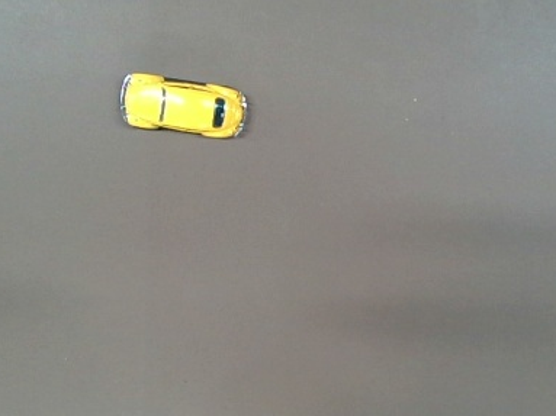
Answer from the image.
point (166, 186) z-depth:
21.4 in
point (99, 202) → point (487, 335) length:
16.5 in
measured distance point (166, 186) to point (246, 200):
3.1 in
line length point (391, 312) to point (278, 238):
5.6 in
